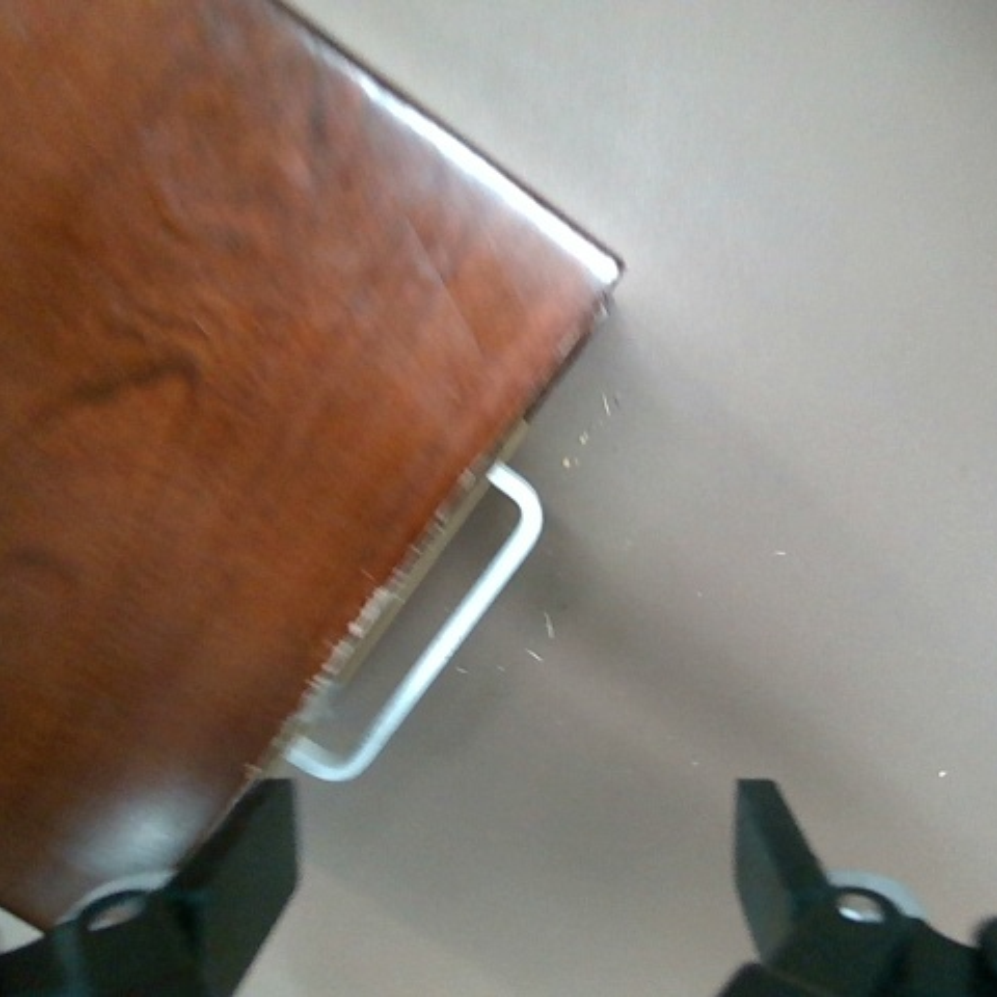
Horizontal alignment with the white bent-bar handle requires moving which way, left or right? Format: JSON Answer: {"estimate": "left"}
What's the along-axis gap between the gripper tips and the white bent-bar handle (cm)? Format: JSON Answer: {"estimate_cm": 21.9}
